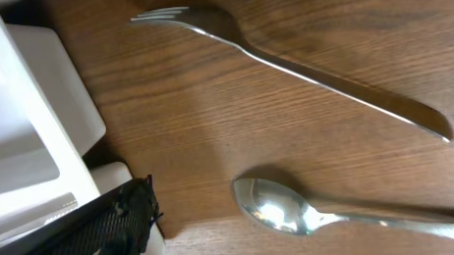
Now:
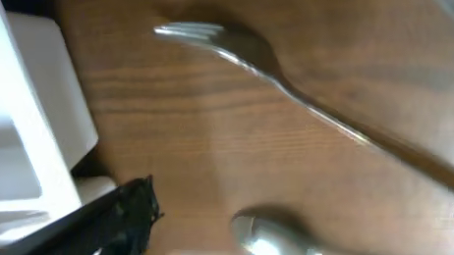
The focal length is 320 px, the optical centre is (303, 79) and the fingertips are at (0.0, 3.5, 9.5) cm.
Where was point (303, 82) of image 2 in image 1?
[265, 44]
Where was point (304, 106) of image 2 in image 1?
[270, 66]
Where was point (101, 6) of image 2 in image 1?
[87, 8]
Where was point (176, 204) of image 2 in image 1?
[180, 178]
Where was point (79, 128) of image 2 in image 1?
[86, 121]
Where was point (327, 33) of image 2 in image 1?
out of view
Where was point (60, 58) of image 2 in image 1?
[61, 61]
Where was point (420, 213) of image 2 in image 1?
[396, 151]
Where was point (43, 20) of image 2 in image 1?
[41, 29]
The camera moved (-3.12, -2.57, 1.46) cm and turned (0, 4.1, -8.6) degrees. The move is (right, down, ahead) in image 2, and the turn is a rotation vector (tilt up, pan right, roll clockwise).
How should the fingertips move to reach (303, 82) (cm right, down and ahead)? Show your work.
Match in image 1: (265, 44)
Lens distortion: small
Without the rotation = (265, 44) rotated by (0, -4.1, 8.6) degrees = (247, 37)
Disparity in x = 247 - 303 = -56 px
Pixels from centre = 247 - 303 = -56 px
Depth = (focal length * move right - pixels from centre * move ahead) / disparity = (320 * (-3.12) - (-56) * 1.46) / (-56) = (-998.4 - (-81.76)) / (-56) = -916.64 / (-56) = 16.4 cm
Right of the camera = (x - centre x) * depth / focal length = (303 - 303) * 16.4 / 320 = 0.0 cm
Down from the camera = (y - centre y) * depth / focal length = (82 - 79) * 16.4 / 320 = 0.2 cm
Offset = (right, down, depth) - fingertips = (0.0, 0.2, 16.4) - (0.0, 3.5, 9.5) = (0.0, -3.3, 6.9) cm
Would closing now pinch that exact spot? no
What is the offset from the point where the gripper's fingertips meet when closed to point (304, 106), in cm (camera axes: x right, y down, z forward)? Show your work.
Match in image 1: (270, 66)
Lens distortion: small
Without the rotation = (270, 66) rotated by (0, -4.1, 8.6) degrees = (249, 59)
Disparity in x = 249 - 304 = -55 px
Pixels from centre = 249 - 303 = -54 px
Depth = (focal length * move right - pixels from centre * move ahead) / disparity = (320 * (-3.12) - (-54) * 1.46) / (-55) = (-998.4 - (-78.84)) / (-55) = -919.56 / (-55) = 16.7 cm
Right of the camera = (x - centre x) * depth / focal length = (304 - 303) * 16.7 / 320 = 0.1 cm
Down from the camera = (y - centre y) * depth / focal length = (106 - 79) * 16.7 / 320 = 1.4 cm
Offset = (right, down, depth) - fingertips = (0.1, 1.4, 16.7) - (0.0, 3.5, 9.5) = (0.1, -2.1, 7.2) cm
Would closing now pinch that exact spot? no
